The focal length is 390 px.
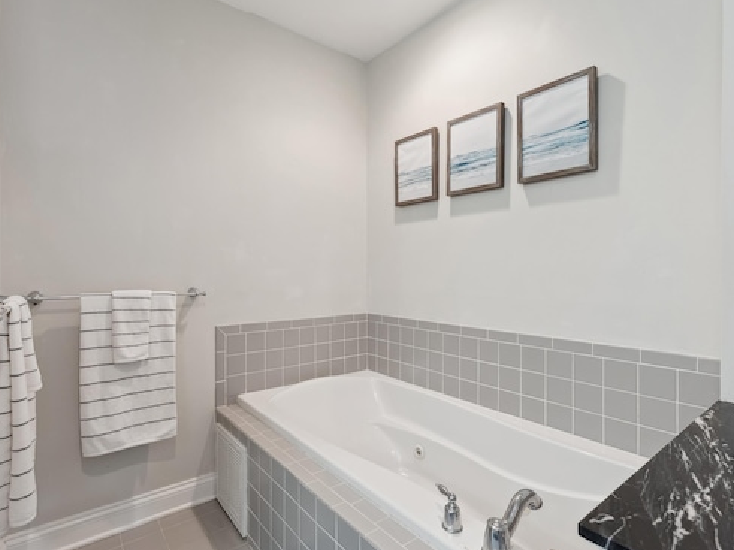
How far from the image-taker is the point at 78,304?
1.65 m

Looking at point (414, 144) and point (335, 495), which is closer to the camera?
point (335, 495)

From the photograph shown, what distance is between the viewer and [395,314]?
8.18 feet

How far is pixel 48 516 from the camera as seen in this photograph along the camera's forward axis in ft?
5.22

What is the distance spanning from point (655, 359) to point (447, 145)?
1367 millimetres

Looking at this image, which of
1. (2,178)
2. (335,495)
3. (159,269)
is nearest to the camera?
(335,495)

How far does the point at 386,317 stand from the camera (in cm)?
255

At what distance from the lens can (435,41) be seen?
88.2 inches

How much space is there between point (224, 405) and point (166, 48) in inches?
72.1

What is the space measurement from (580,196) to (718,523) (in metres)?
1.30

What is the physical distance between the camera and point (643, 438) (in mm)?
1508

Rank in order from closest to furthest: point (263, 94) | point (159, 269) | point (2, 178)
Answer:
point (2, 178), point (159, 269), point (263, 94)

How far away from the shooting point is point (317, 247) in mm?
2447

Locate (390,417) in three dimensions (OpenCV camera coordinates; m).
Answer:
(0.13, 0.85, 2.33)

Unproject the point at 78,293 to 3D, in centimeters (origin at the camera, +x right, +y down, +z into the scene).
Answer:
(-126, 8, 165)

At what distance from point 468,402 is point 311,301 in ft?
3.52

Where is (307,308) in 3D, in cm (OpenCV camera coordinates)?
(-38, 21, 240)

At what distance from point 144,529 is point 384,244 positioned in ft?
6.49

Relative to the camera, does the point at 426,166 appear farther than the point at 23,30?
Yes

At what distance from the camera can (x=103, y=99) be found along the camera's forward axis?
1.72m

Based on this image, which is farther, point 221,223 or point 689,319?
point 221,223

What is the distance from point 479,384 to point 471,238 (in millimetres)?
753

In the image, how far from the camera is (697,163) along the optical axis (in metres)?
1.40
